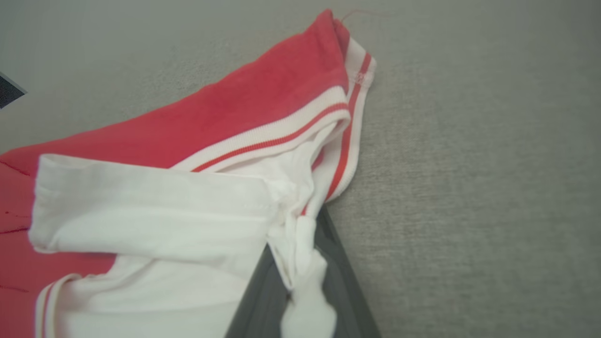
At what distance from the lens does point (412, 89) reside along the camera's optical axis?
117mm

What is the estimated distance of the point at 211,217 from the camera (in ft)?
0.33

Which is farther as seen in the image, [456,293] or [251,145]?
[251,145]

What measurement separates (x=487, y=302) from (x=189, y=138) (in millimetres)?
152

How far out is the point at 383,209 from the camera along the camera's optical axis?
0.296 ft

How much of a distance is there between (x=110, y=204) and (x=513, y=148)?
7.12 inches

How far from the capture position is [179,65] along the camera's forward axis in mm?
201

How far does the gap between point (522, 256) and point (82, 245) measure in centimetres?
18.1

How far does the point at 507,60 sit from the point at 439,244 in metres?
0.11

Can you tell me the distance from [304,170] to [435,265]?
5.8 centimetres

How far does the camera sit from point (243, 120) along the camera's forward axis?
0.414ft

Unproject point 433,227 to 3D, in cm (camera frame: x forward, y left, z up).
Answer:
(8.3, -4.8, -1.5)

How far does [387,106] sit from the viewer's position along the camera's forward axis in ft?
0.38

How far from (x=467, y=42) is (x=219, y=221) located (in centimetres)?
16.4

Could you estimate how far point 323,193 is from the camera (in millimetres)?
92

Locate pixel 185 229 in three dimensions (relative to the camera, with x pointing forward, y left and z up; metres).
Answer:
(0.102, 0.051, -0.019)

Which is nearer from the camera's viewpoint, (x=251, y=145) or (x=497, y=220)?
(x=497, y=220)

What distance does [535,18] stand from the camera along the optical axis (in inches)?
4.98

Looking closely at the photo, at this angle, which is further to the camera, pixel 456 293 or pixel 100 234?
pixel 100 234

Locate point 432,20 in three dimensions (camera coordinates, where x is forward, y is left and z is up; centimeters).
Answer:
(14.6, -8.6, 10.8)

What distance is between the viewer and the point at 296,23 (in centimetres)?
19.0
